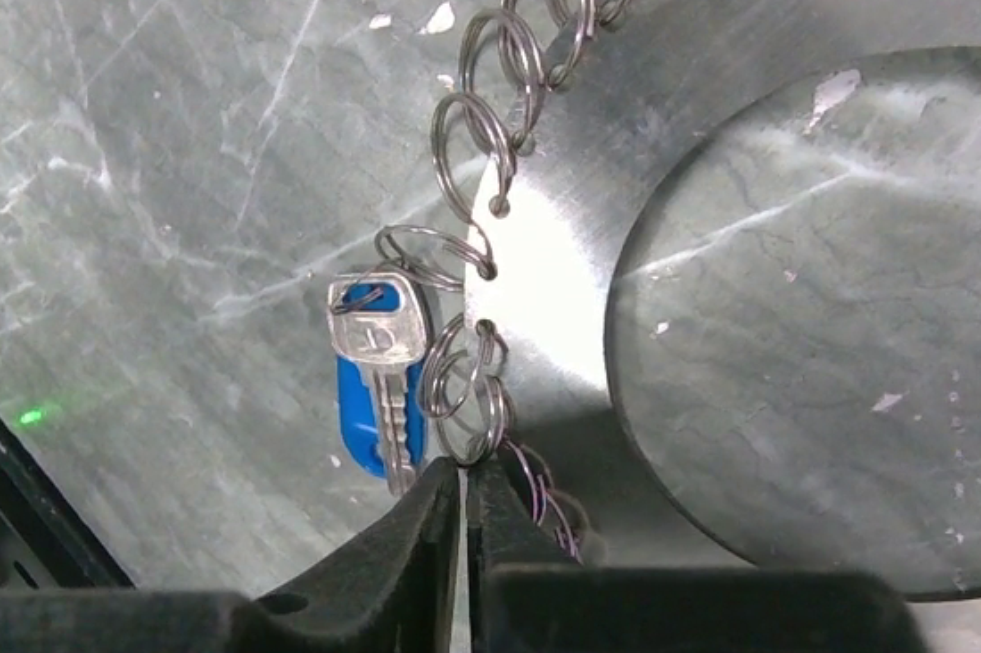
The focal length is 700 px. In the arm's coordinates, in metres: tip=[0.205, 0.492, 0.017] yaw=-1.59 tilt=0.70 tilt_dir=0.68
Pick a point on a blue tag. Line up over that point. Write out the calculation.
Blue tag: pixel (355, 400)
Where the gripper would land: (487, 457)
Error right in the image ≈ -0.030 m
Error up in the image ≈ 0.009 m
Image right, in the arm's axes = (cos(yaw), sin(yaw)) = (cos(-1.59), sin(-1.59)) = (-0.019, -1.000)
Image up, in the arm's axes = (-sin(yaw), cos(yaw)) = (1.000, -0.019)
Move = error right × image right + error up × image up = -0.030 × (-0.019, -1.000) + 0.009 × (1.000, -0.019) = (0.010, 0.030) m
Target = tip + move = (0.205, 0.492) + (0.010, 0.030) = (0.215, 0.522) m
Length of the move = √(0.010² + 0.030²) = 0.032 m
Already lined up (within 0.02 m)? 0.032 ≥ 0.02, so no
